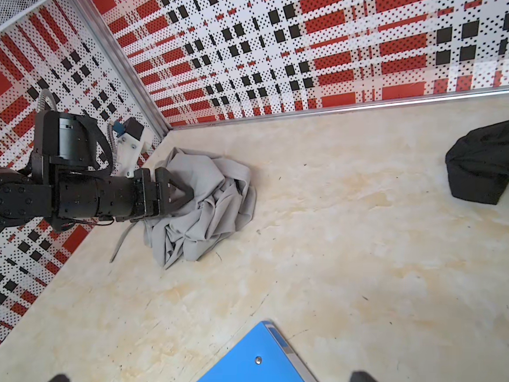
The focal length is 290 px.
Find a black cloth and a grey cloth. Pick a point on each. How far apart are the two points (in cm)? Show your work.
Black cloth: pixel (485, 156), depth ≈ 32.9 cm
Grey cloth: pixel (189, 232), depth ≈ 45.2 cm
Difference in the image plane ≈ 35.0 cm
Depth difference = 45.2 - 32.9 = 12.3 cm
Straight-line distance = sqrt(difference in the image plane^2 + depth difference^2) = sqrt(35.0^2 + 12.3^2) = 37.1 cm
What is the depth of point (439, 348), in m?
0.28
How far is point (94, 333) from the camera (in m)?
0.50
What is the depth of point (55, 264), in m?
0.74
